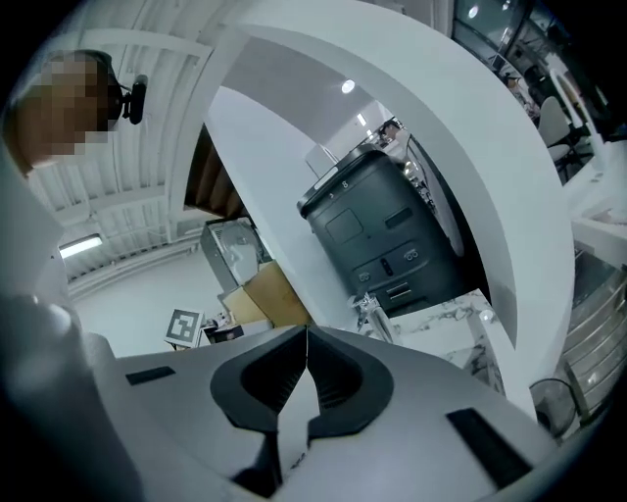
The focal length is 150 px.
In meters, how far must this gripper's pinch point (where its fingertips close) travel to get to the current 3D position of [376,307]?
0.24

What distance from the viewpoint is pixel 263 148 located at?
3.943 ft

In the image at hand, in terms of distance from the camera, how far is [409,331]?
30.0cm

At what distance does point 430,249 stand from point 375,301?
0.42 metres

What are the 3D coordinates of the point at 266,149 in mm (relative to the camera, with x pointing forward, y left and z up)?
(1243, 427, 1002)

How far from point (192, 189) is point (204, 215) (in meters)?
0.61

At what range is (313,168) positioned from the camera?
1730 mm

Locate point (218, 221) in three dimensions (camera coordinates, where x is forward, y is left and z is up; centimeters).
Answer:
(158.5, 109.5, 37.5)

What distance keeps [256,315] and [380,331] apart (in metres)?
0.69

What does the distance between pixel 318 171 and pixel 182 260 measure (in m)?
3.26

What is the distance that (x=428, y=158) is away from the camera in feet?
1.80

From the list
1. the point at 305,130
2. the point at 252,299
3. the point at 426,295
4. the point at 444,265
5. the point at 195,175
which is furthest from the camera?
the point at 305,130

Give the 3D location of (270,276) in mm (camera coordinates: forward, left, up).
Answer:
(837, 232, -142)

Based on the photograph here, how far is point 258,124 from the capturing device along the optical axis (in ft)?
4.65

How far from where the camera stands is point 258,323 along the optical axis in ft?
0.81

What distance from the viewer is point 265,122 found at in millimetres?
1585

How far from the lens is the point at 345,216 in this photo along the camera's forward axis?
0.65m

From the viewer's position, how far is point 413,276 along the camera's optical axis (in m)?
0.55

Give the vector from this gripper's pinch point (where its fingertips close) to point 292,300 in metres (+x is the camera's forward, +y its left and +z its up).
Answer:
(0.753, 0.104, -0.234)

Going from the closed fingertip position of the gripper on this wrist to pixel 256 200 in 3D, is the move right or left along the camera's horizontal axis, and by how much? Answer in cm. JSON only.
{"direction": "left", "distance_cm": 32.8}

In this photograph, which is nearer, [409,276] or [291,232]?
[409,276]

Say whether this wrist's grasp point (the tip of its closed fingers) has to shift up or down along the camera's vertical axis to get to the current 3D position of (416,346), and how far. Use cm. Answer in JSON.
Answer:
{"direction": "down", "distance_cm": 15.7}

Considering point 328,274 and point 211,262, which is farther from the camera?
point 211,262

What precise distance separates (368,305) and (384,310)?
1.531 feet

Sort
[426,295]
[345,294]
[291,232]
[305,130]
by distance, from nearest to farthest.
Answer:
[426,295], [291,232], [345,294], [305,130]

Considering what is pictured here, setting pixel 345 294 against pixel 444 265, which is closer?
pixel 444 265

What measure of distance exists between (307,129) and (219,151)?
12.697ft
